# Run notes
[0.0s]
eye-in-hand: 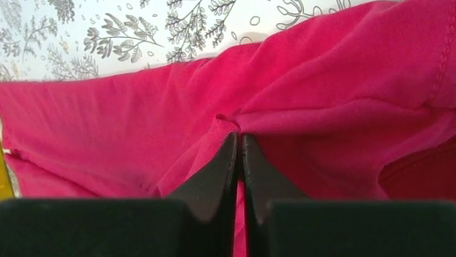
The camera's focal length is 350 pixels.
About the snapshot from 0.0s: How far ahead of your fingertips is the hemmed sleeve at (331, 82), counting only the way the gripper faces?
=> 0.6 centimetres
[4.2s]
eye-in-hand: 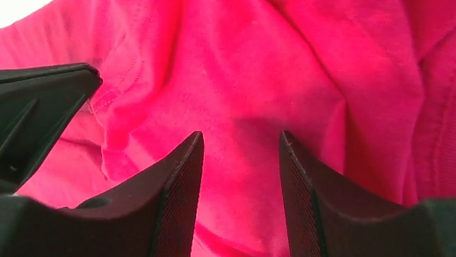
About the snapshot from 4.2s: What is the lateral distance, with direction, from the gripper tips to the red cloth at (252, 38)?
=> 0.5 centimetres right
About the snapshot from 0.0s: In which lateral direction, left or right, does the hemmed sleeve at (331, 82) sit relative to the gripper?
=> Right
